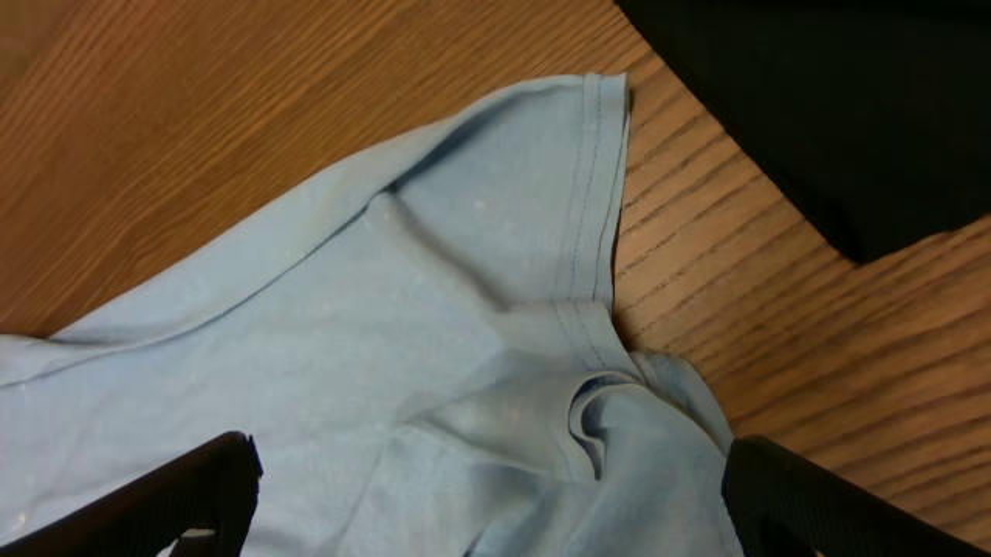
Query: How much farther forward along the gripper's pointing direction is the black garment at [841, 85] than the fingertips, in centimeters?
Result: 10.3 centimeters.
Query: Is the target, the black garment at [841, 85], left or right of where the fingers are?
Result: Right.
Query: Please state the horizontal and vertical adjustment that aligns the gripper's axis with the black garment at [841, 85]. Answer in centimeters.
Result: 11.4 centimeters right, 6.0 centimeters up.
